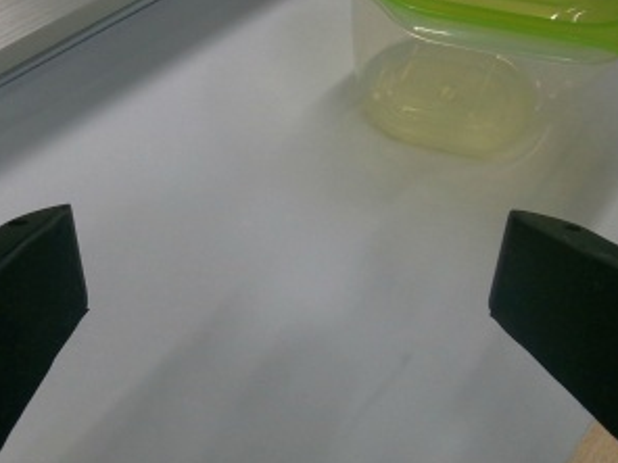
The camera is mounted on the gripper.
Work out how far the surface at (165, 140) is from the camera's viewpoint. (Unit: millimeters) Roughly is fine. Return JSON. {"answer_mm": 171}
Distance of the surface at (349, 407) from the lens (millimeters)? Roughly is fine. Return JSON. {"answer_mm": 124}
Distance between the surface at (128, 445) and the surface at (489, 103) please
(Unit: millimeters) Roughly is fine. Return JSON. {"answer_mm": 182}
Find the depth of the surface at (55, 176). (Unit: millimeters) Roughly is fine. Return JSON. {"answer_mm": 158}
